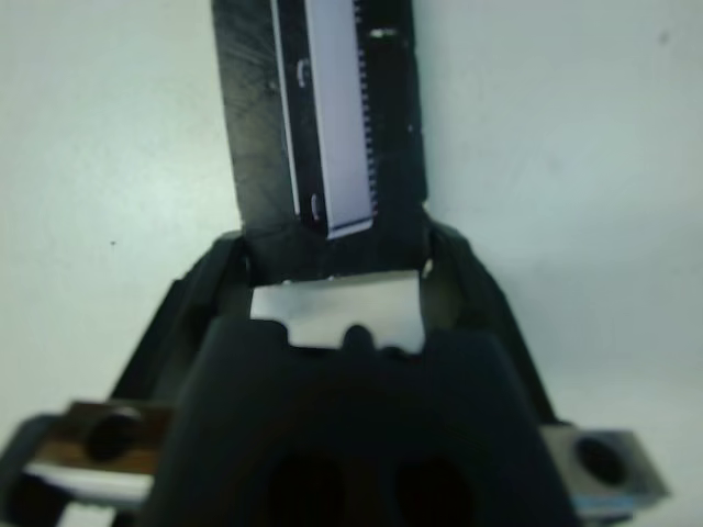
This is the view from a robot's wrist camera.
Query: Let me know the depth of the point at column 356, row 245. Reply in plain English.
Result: Its depth is about 9 cm.
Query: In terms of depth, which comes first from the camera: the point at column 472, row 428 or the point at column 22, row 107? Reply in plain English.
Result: Closer: the point at column 472, row 428
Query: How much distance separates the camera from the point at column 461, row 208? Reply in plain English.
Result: The point at column 461, row 208 sits about 11 cm away.
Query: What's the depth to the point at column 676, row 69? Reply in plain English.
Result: 11 cm, roughly.
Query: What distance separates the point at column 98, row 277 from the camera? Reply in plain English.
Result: 10 cm.
